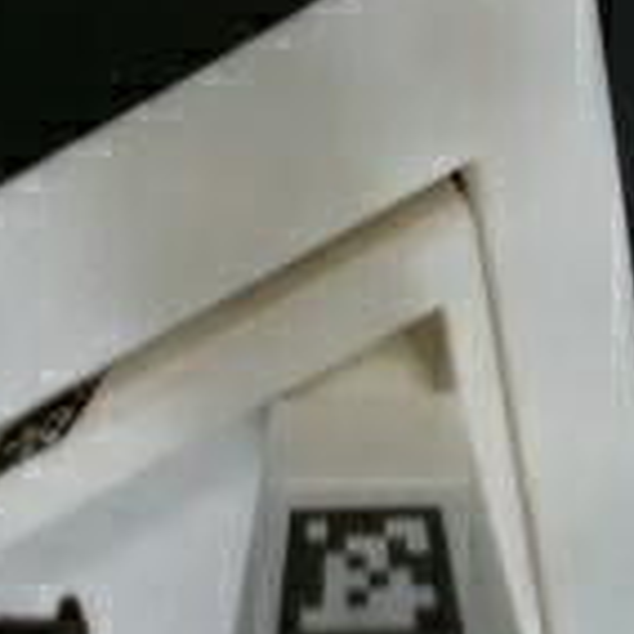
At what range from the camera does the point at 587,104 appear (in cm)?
10.4

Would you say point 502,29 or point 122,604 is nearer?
point 502,29

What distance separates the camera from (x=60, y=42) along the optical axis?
0.436ft

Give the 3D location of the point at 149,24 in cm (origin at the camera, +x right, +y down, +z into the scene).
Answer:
(-3.1, -3.1, 13.2)

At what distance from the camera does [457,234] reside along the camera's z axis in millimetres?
107

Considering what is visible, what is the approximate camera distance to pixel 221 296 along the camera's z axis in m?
0.111

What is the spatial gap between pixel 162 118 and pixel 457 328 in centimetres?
4.9

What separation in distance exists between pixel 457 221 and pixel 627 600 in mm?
46

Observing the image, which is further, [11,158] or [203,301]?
[11,158]

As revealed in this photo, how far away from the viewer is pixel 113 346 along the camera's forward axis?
0.371 feet

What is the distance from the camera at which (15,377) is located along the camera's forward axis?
0.114 m

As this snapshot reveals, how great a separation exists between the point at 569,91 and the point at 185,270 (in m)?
0.060

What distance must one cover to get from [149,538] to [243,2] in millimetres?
64

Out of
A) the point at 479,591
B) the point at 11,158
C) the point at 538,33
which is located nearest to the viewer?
the point at 479,591

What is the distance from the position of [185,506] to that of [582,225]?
0.270ft

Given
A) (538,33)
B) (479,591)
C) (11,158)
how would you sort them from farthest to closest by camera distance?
1. (11,158)
2. (538,33)
3. (479,591)

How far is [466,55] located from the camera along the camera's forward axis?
10.4 cm

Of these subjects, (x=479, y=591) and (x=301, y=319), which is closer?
(x=479, y=591)

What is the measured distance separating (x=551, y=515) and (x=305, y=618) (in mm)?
55

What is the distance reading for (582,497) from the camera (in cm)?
11.3

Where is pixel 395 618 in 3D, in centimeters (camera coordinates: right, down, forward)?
(0.8, 1.8, 7.4)

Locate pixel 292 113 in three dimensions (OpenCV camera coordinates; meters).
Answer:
(-0.004, -0.017, 0.106)

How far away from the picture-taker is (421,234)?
0.108 m
